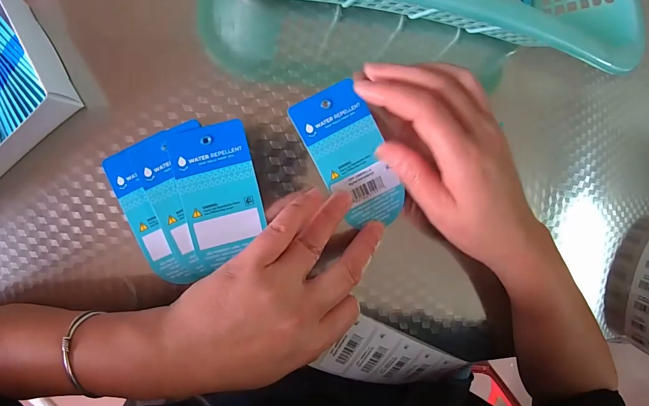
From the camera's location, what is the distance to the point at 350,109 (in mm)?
239

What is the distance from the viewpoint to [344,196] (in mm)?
239

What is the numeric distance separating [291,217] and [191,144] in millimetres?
73

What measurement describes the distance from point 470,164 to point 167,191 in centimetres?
17.4

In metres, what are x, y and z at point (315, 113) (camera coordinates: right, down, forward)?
(-0.004, -0.055, 0.235)

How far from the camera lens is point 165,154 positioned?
8.35 inches

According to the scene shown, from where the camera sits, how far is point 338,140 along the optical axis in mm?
240

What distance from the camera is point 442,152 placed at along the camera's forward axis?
0.198 meters

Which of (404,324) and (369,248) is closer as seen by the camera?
(369,248)

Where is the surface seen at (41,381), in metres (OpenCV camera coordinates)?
(-0.159, 0.106, 0.160)

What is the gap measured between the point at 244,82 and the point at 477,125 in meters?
0.205

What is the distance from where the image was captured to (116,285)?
8.76 inches

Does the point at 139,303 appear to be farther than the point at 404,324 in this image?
No

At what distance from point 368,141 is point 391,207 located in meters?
0.045

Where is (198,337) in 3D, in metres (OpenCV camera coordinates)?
(-0.062, 0.069, 0.180)

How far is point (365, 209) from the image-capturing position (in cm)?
24.9

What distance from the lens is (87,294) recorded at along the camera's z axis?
8.59 inches

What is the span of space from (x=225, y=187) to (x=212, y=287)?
6.3 cm

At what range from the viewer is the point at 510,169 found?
0.207 m

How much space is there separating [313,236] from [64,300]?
0.177m
